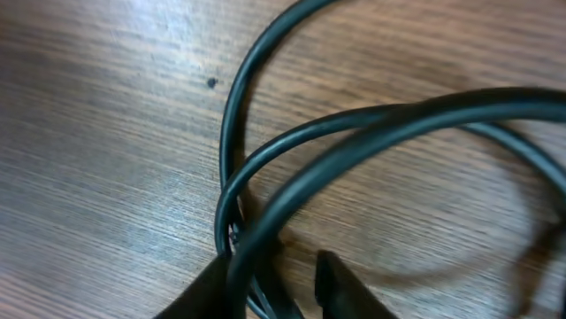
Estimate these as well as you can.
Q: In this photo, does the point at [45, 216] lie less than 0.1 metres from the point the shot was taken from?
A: No
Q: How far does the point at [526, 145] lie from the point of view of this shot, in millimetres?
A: 89 millimetres
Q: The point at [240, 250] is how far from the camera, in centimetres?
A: 6.5 centimetres
